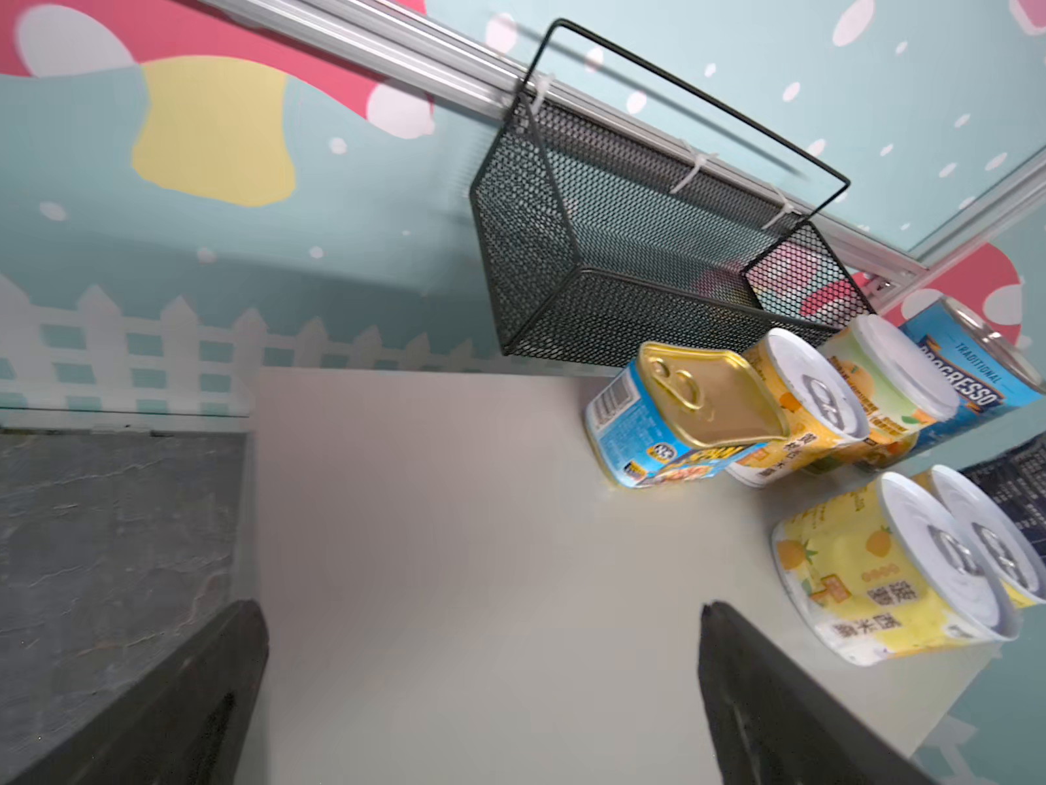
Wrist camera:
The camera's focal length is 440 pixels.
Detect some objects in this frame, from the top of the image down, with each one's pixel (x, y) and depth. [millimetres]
- black wire mesh basket: [597, 243], 430 mm
- yellow fruit can: [899, 389], 264 mm
- yellow fruit can: [823, 414], 244 mm
- yellow fruit can: [881, 570], 207 mm

